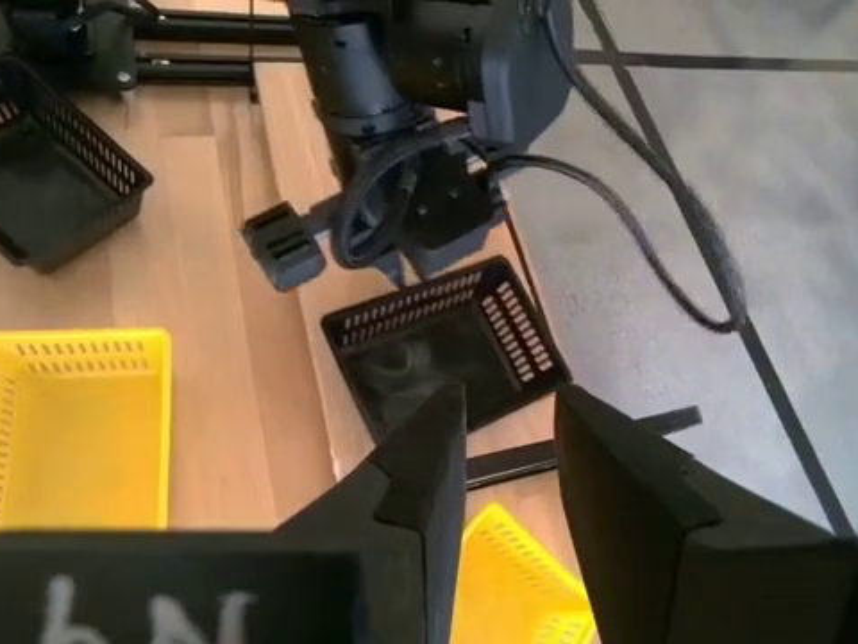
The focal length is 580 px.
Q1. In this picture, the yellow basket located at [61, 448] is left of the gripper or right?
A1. Left.

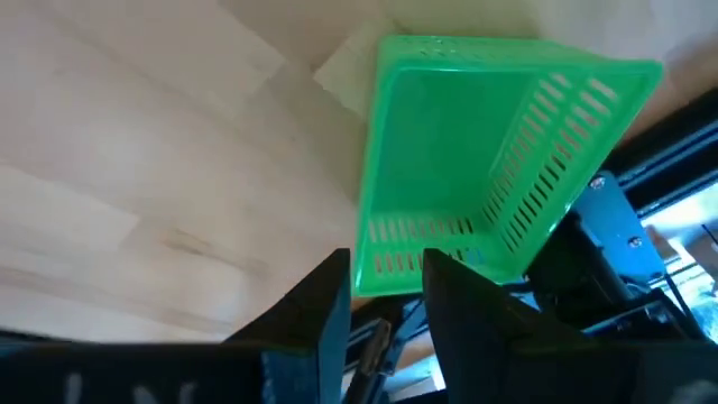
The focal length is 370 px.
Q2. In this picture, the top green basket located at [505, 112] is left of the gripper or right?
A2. Right.

